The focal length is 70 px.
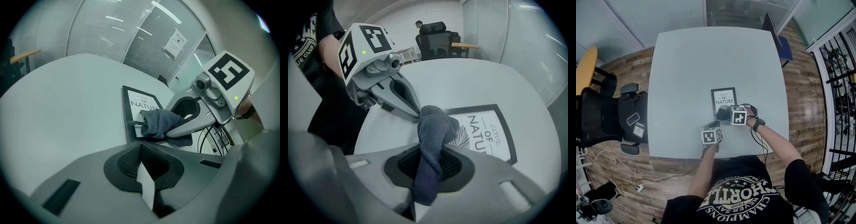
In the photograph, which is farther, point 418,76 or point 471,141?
point 418,76

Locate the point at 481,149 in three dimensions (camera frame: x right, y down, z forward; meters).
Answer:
(0.103, 0.077, 0.098)

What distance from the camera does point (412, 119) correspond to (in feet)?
0.442

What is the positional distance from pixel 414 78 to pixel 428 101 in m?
0.175

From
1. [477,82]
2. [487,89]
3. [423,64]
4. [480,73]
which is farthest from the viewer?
[423,64]

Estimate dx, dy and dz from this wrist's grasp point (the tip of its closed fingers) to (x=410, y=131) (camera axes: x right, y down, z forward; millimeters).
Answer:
(-36, -3, 44)

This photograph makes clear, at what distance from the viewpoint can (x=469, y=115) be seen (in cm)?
14.3

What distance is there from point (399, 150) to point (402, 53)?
3.925 metres

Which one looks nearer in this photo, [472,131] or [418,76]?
[472,131]

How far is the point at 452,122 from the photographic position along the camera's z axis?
119 millimetres

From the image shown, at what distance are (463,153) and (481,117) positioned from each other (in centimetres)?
11.6

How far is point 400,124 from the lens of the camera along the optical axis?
6.56 inches

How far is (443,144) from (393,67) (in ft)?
0.504

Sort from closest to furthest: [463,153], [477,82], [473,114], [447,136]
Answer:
1. [463,153]
2. [447,136]
3. [473,114]
4. [477,82]

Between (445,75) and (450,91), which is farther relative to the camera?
(445,75)

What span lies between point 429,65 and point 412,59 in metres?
3.004

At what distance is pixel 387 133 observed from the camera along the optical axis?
15.9 centimetres

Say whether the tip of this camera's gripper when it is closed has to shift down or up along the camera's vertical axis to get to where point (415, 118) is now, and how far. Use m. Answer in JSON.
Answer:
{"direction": "up", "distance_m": 0.036}

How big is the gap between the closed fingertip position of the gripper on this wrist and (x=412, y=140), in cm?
4.5

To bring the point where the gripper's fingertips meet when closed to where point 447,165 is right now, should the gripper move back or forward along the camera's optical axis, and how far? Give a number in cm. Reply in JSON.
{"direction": "back", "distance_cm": 3.9}

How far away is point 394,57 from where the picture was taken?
0.083 m

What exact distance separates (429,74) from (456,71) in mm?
131

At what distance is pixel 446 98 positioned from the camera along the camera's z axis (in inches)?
7.25

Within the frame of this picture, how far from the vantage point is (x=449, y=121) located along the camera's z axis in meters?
0.116

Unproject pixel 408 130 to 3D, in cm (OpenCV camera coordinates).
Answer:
(-4.9, 4.8, 15.4)

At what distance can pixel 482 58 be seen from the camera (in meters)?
1.205

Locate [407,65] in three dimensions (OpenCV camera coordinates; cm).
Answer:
(-16.6, -35.5, 44.9)
